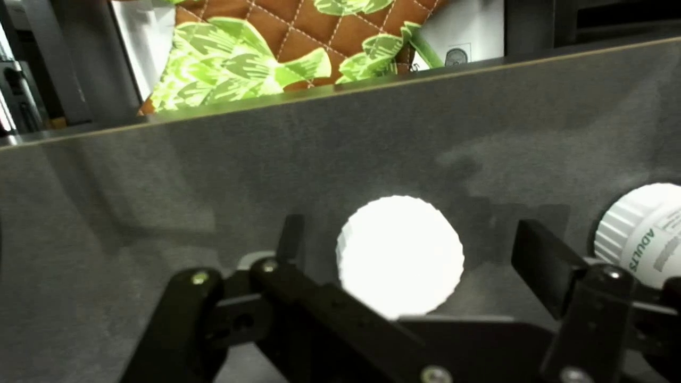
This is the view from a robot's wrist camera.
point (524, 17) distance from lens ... 23.8 cm
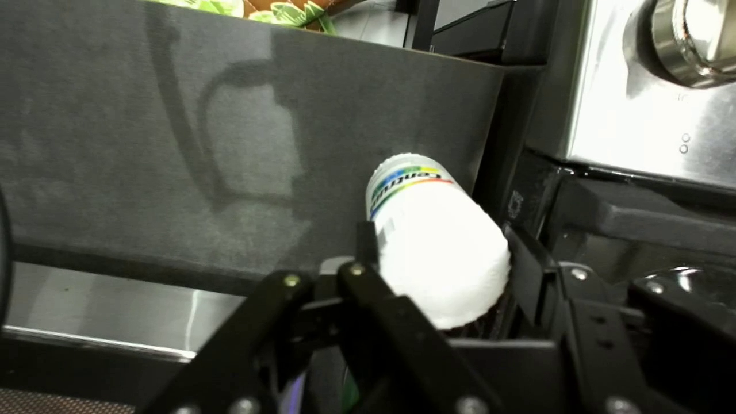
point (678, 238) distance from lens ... 17.4 cm
